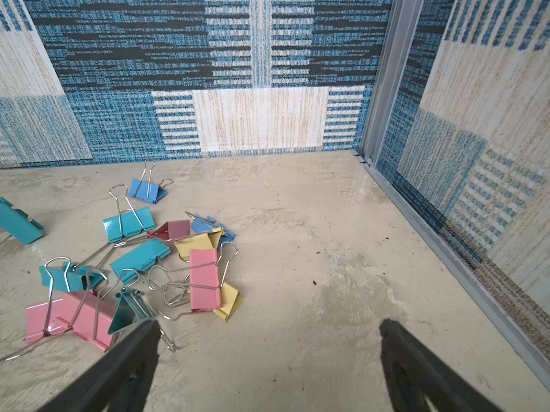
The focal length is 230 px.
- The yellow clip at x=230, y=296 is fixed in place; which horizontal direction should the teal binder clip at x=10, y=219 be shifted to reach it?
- Right
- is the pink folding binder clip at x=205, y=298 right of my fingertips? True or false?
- False
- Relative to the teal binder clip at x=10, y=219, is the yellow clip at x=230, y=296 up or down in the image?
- Down
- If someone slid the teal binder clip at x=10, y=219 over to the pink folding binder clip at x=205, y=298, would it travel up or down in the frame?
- Down
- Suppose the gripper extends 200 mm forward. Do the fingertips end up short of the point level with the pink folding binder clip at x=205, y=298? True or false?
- False
